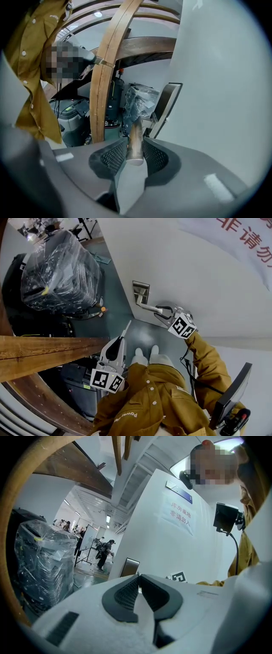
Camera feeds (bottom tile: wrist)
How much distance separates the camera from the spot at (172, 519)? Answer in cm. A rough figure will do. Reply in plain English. That's 36 cm.
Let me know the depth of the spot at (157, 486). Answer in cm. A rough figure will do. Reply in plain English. Its depth is about 36 cm.
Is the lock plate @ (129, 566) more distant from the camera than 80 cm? No.
